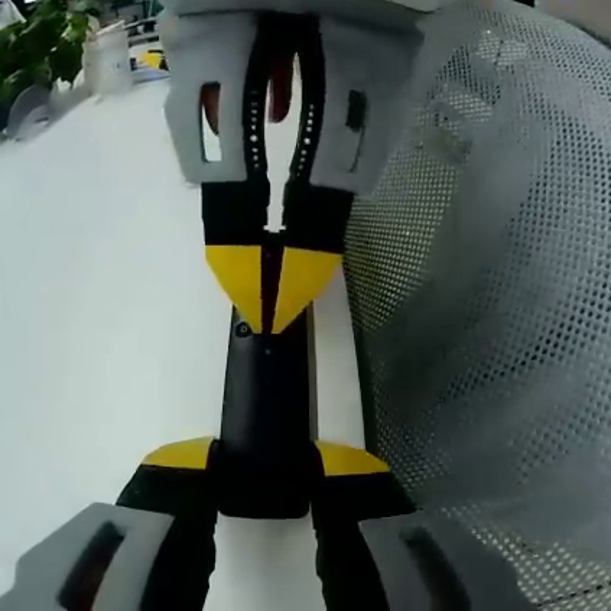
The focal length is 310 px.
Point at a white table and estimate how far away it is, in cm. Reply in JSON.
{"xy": [7, 337], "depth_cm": 14.8}
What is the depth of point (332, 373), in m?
0.145
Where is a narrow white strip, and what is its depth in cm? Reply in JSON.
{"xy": [334, 380], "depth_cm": 14.3}
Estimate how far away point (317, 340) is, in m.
0.156
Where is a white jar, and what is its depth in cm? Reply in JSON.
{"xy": [104, 58], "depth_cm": 37.0}
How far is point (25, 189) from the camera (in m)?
0.251
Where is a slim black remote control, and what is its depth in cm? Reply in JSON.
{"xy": [262, 402], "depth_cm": 12.9}
